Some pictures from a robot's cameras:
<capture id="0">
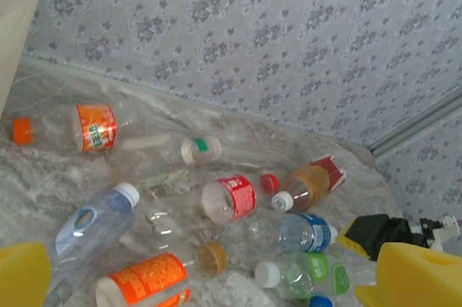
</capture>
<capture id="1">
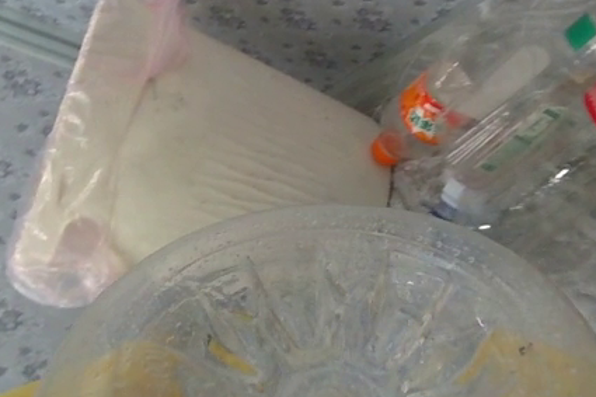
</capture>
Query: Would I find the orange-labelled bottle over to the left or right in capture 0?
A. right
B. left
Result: B
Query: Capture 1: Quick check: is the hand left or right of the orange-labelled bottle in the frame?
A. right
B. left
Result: B
